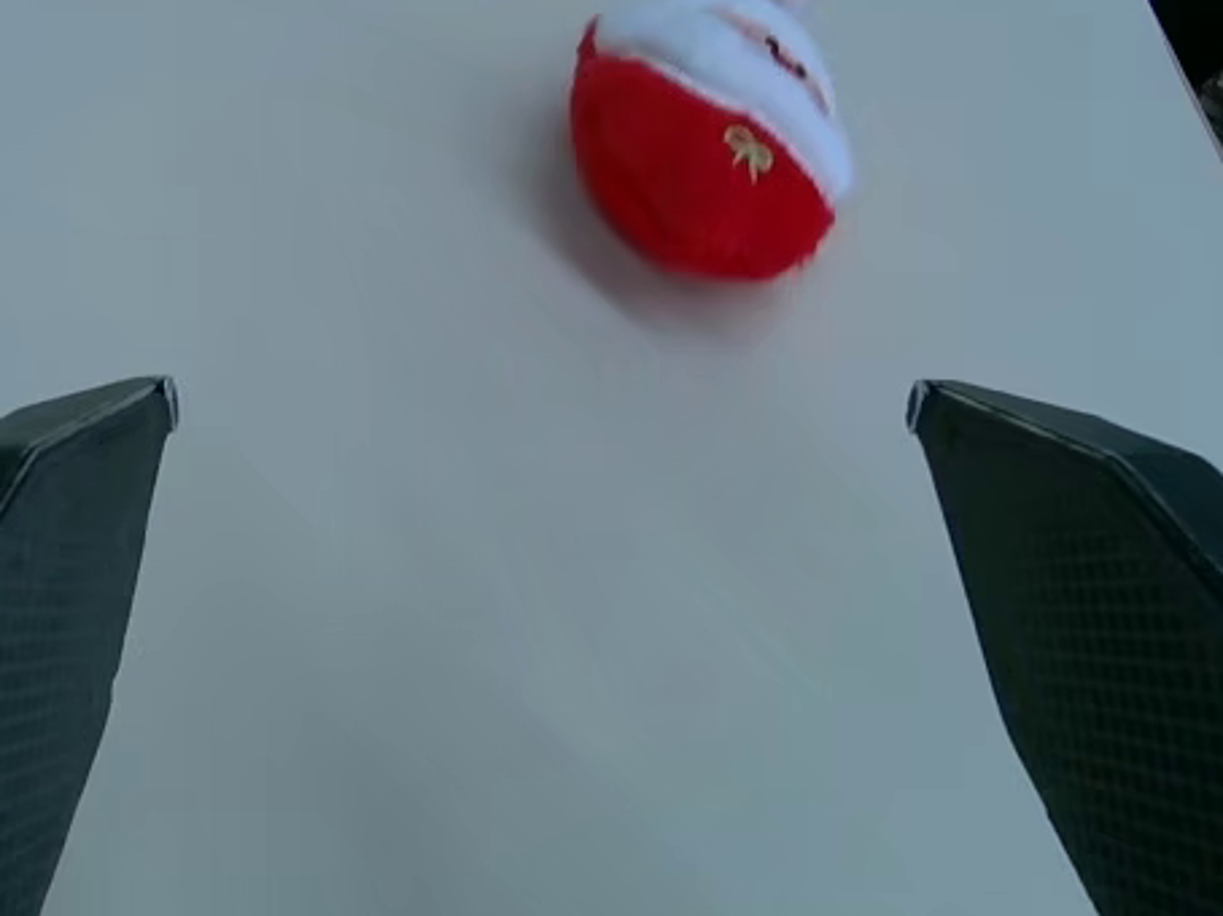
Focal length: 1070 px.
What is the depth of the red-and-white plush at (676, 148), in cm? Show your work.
True span ~ 5.3 cm
Opposite edges: (581, 175), (836, 105)
Apparent span = sqrt((836 - 581)**2 + (175 - 105)**2) = 264 px
Distance = focal length * true span / apparent span = 1070 * 5.3 / 264 = 21.5 cm
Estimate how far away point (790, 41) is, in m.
0.22
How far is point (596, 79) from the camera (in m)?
0.21
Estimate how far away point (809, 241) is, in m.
0.21
